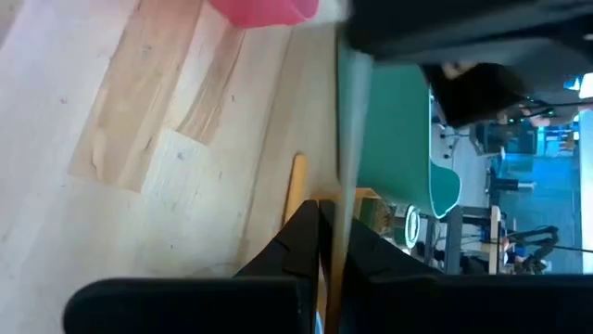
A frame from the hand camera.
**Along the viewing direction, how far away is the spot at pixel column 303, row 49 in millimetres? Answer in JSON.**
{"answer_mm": 335}

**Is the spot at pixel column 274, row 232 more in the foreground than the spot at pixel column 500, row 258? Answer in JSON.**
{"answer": true}

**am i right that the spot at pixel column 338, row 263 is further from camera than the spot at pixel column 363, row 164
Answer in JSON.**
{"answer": false}

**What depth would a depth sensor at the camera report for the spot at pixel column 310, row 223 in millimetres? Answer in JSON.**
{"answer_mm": 86}

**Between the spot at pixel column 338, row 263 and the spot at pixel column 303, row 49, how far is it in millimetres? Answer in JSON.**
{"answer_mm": 300}

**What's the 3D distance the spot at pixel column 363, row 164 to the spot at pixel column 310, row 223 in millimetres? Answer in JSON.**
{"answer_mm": 305}

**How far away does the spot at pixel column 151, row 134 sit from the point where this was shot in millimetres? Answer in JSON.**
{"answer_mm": 201}

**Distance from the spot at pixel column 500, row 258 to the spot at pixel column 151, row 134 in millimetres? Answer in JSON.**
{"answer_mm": 2948}

